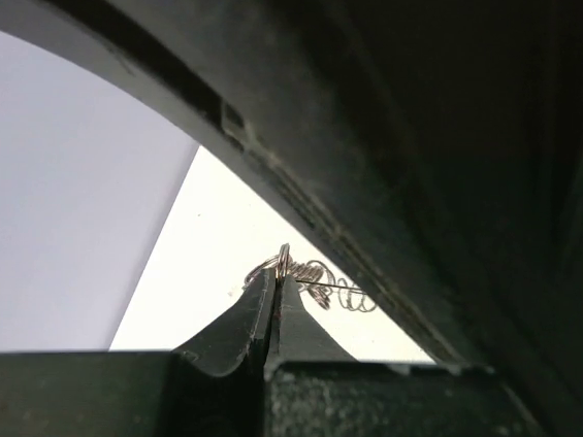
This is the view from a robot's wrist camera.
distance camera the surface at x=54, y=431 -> 2.9 cm.
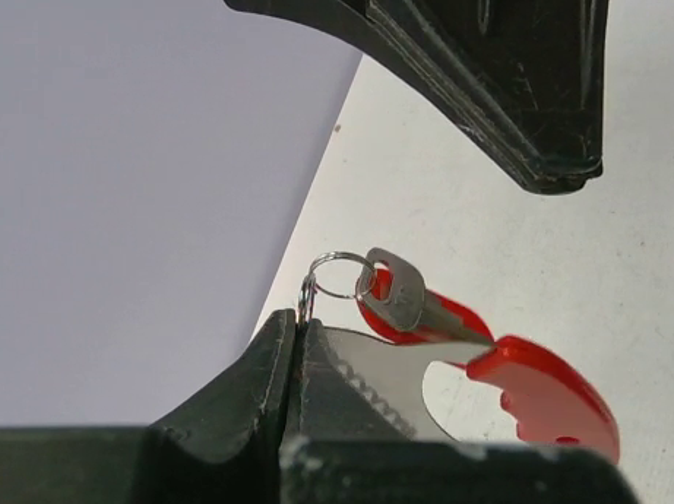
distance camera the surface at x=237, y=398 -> 8.9 cm.
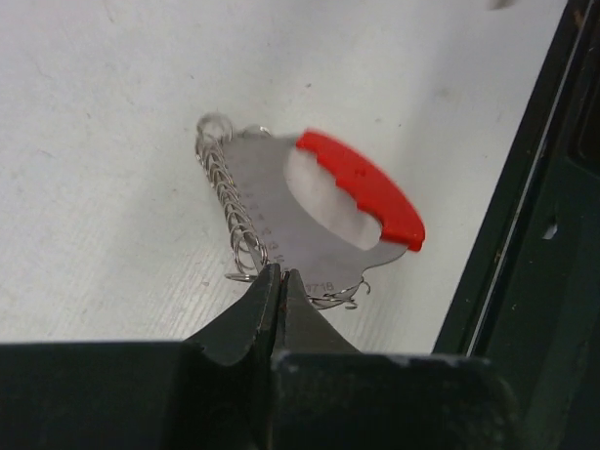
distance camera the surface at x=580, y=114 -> 27.8 cm.
